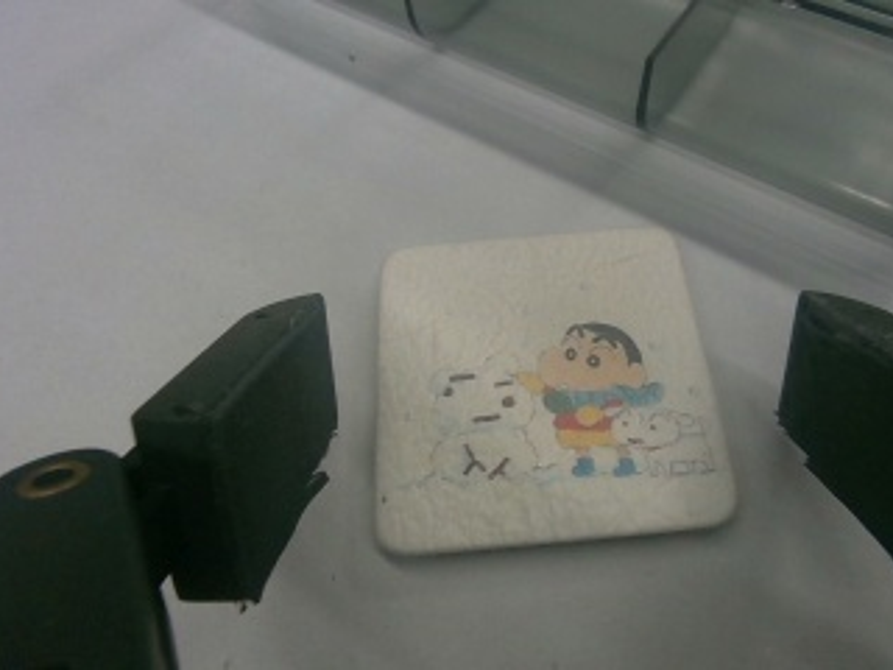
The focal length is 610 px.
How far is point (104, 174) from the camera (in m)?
0.14
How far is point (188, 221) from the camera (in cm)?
13.0
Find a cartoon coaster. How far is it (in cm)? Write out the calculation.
Location: (551, 442)
Edges: (380, 405), (708, 375)
Size in pixels = sqrt((708 - 380)**2 + (405 - 375)**2) = 329 px
Actual size ~ 5.6 cm
Depth = focal length * actual size / size in pixels = 610 * 5.6 / 329 = 10.4 cm
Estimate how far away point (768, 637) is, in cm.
9.1
